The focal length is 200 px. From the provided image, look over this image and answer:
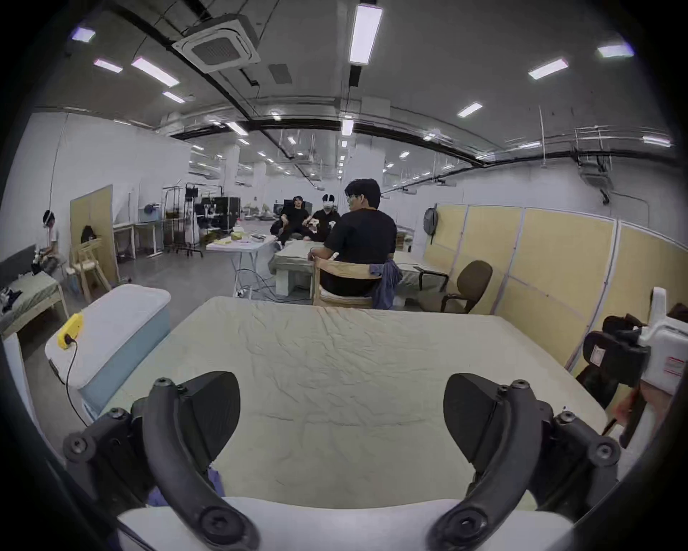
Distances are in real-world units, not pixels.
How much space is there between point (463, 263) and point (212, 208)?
251.31 inches

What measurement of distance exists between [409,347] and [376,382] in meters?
0.277

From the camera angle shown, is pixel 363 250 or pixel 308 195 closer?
pixel 363 250

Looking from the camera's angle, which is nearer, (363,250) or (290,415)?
(290,415)

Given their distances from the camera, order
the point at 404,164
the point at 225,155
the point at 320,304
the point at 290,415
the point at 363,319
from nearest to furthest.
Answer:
the point at 290,415 → the point at 363,319 → the point at 320,304 → the point at 225,155 → the point at 404,164

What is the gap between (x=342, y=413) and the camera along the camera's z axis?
19.81 inches

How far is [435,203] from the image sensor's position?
3124 mm

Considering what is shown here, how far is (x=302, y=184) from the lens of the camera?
7.155 m

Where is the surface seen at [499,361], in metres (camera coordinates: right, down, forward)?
(0.746, 0.406, 0.742)

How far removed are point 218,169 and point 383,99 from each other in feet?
20.538

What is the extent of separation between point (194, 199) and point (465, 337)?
624.6 cm

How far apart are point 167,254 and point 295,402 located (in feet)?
15.359

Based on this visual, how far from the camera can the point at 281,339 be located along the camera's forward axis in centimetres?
80.0

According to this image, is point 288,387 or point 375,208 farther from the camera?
point 375,208

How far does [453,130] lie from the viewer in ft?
17.843

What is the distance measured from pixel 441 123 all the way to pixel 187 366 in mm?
8544

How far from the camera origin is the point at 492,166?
16.875 ft

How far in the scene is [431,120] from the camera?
17.599 feet

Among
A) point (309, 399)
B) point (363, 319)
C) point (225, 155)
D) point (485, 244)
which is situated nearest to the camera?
point (309, 399)

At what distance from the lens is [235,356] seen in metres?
0.647

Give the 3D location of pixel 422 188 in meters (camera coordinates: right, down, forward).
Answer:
(1.533, -1.728, 3.568)

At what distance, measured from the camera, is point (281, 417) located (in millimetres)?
459

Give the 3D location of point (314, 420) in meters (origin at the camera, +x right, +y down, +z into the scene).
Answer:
(-0.083, 0.398, 0.470)
